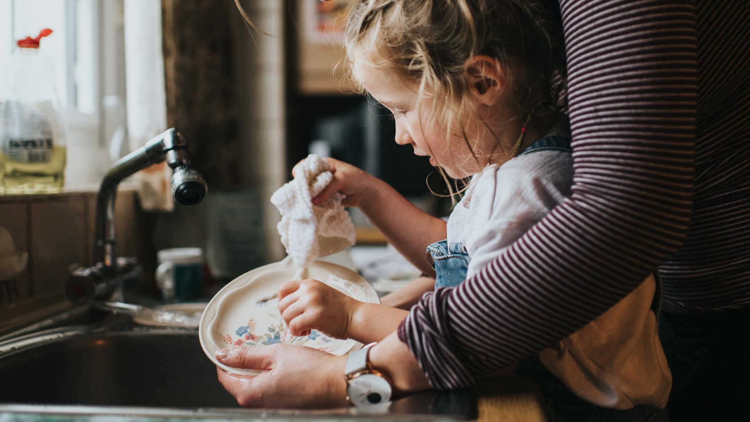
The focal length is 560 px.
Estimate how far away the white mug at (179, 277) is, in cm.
143.1
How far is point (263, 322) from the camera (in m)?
0.85
